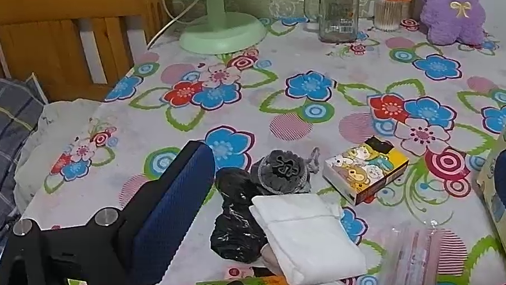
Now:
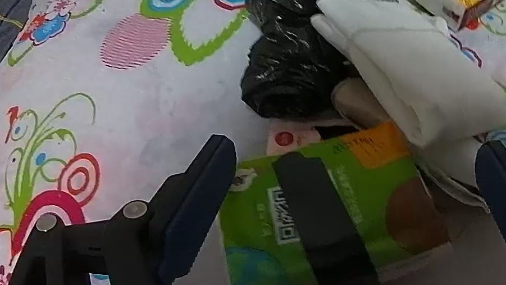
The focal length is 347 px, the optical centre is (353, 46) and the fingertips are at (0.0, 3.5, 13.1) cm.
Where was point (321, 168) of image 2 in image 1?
out of view
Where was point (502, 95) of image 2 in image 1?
[366, 256]
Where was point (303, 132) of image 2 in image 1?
[245, 269]
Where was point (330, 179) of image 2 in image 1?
out of view
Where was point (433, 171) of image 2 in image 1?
out of view
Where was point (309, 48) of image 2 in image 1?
[248, 224]
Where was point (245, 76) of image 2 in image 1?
[212, 235]
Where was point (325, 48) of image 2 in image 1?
[256, 225]
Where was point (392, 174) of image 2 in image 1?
out of view
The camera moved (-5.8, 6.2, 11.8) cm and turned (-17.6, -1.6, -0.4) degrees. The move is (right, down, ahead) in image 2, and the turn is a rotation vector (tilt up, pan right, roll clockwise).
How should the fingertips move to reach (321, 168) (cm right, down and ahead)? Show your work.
Same point in image 1: out of view, so can't triangulate
Depth by eye ~ 11.5 cm
Right of the camera ~ -1.1 cm
Down from the camera ~ 4.3 cm
Offset = (right, down, depth) - fingertips = (-1.1, 4.3, 11.5) - (0.0, 3.5, 13.1) = (-1.1, 0.8, -1.6) cm
Would closing now pinch that exact spot? yes
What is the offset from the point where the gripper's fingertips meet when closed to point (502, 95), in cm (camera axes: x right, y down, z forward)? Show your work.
Same point in image 1: (366, 256)
Lens distortion: too large to triangulate
Depth by eye ~ 15.0 cm
Right of the camera ~ 7.0 cm
Down from the camera ~ 2.3 cm
Offset = (right, down, depth) - fingertips = (7.0, 2.3, 15.0) - (0.0, 3.5, 13.1) = (7.0, -1.2, 1.9) cm
Would closing now pinch that exact spot? no
